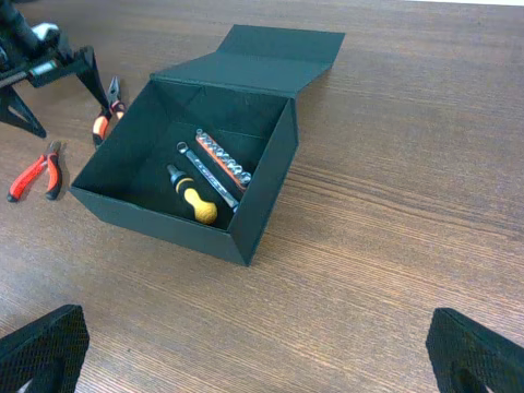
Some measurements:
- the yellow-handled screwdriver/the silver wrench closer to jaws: the yellow-handled screwdriver
